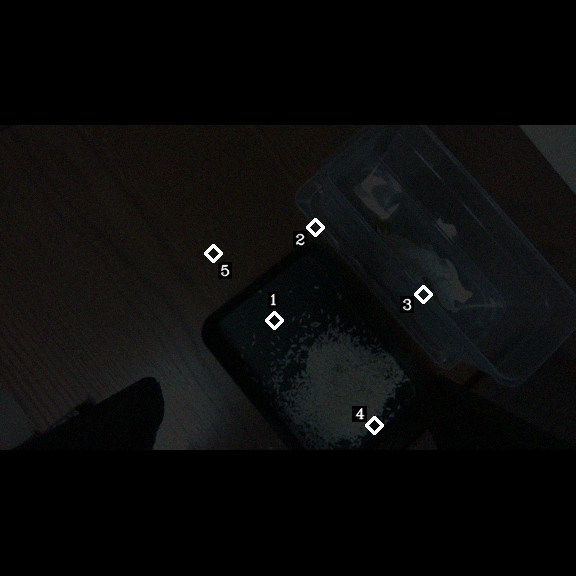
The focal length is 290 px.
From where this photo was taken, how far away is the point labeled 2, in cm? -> 41.2
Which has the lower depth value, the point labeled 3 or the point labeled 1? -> point labeled 3
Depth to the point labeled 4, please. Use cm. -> 38.9
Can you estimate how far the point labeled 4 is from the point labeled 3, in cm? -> 19.3
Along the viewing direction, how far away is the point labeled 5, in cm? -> 39.5
